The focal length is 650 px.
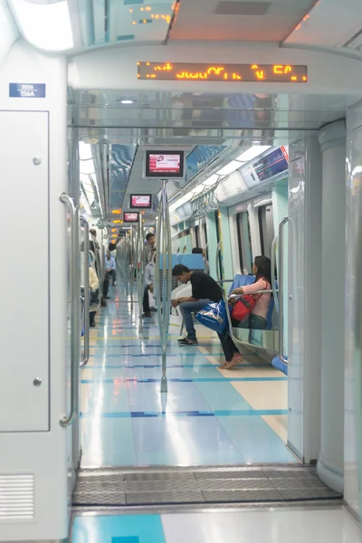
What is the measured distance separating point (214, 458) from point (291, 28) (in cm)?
306

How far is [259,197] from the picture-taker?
1170 centimetres

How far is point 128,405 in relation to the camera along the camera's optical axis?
6625mm

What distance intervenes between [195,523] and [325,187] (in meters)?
2.27

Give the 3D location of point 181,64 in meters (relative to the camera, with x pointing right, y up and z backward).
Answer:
(0.00, 1.10, -3.47)

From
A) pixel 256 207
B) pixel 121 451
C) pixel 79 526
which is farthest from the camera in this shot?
pixel 256 207

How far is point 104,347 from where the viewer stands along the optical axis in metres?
10.4

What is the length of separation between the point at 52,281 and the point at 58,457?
0.88 m

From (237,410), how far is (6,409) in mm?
3524

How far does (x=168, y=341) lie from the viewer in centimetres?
1120

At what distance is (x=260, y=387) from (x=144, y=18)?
5.10 m

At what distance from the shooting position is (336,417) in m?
4.31

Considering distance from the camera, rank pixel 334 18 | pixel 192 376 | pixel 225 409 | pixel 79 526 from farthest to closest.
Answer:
pixel 192 376 > pixel 225 409 > pixel 79 526 > pixel 334 18

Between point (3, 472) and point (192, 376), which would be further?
point (192, 376)

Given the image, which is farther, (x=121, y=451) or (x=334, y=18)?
(x=121, y=451)

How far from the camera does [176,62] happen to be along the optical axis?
3.47 meters

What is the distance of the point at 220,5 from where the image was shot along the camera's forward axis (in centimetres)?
301

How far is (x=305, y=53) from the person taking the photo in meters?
3.55

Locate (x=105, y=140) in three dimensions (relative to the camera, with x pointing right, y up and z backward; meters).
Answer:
(-0.54, 0.94, -4.71)

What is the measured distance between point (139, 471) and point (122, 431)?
1127 mm

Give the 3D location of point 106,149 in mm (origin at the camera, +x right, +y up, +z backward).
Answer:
(-1157, 1887, -10125)

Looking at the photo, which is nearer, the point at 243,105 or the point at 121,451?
the point at 243,105

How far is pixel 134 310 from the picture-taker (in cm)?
1681
